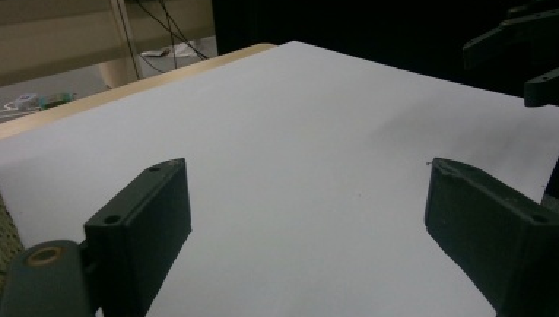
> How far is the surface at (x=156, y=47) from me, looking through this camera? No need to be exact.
169 centimetres
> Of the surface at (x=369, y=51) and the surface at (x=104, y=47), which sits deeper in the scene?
The surface at (x=104, y=47)
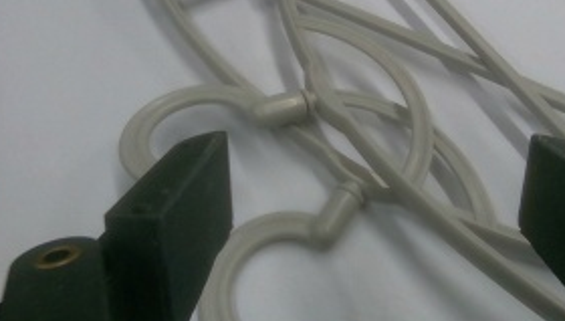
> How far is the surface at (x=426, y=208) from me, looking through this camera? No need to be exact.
18 centimetres
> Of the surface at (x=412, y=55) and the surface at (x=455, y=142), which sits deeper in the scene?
The surface at (x=412, y=55)
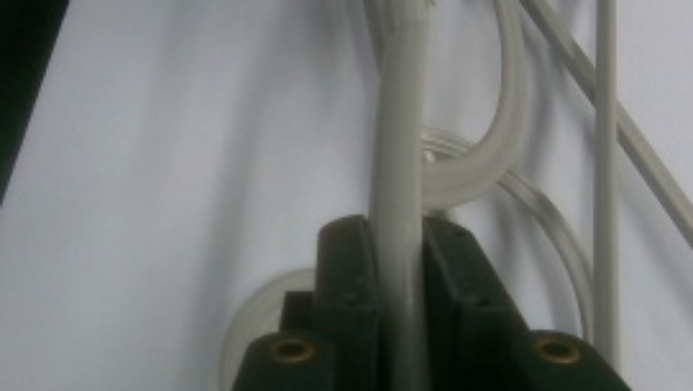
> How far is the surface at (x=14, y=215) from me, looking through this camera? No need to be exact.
17 centimetres
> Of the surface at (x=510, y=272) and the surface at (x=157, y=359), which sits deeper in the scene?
The surface at (x=510, y=272)
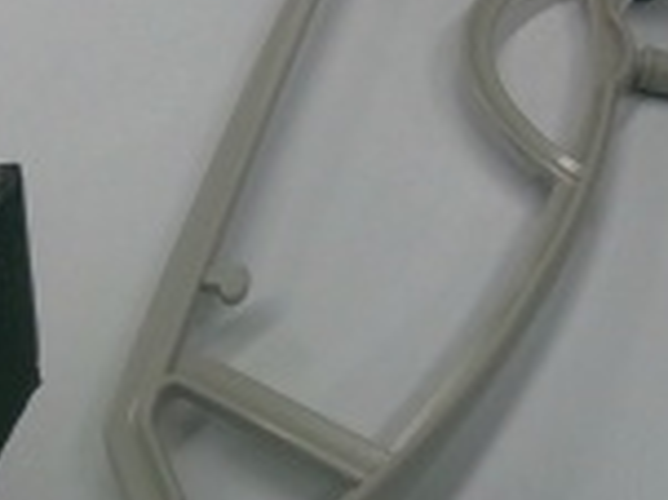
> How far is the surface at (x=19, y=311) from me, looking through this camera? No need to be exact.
9 centimetres
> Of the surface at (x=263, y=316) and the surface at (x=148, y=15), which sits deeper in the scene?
The surface at (x=148, y=15)
